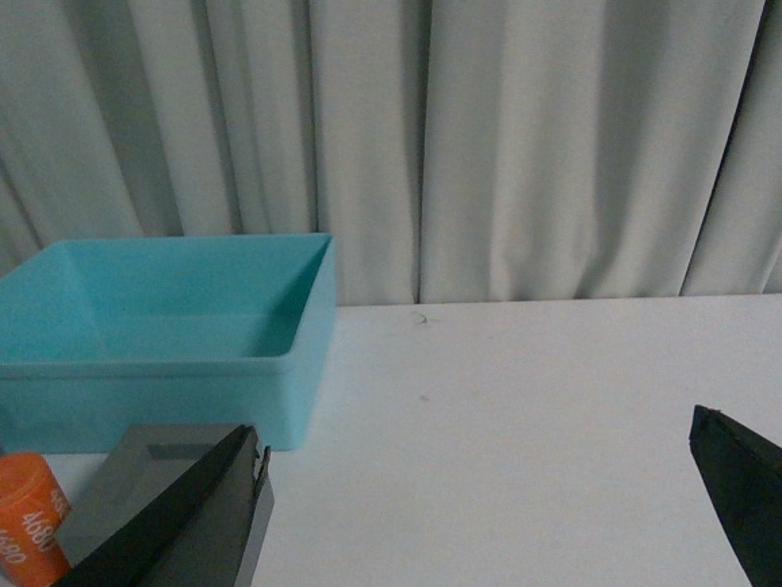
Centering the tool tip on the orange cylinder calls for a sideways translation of 24 centimetres to the left.
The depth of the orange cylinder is 32 centimetres.
